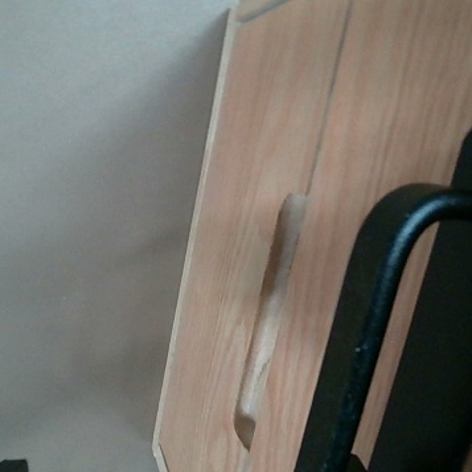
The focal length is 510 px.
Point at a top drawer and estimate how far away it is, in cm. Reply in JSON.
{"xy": [410, 73], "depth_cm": 15.9}
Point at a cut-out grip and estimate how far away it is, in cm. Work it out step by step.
Pixel: (273, 321)
Endpoints: (240, 440), (296, 195)
Apparent size = √((296 - 240)² + (440 - 195)²) = 251 px
Physical size ≈ 12.2 cm
Depth = focal length · physical size / apparent size = 510 · 12.2 / 251 = 24.8 cm
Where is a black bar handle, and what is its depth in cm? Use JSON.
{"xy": [356, 336], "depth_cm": 11.7}
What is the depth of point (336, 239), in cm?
19.0
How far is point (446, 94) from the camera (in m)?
0.144
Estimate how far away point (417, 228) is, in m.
0.114
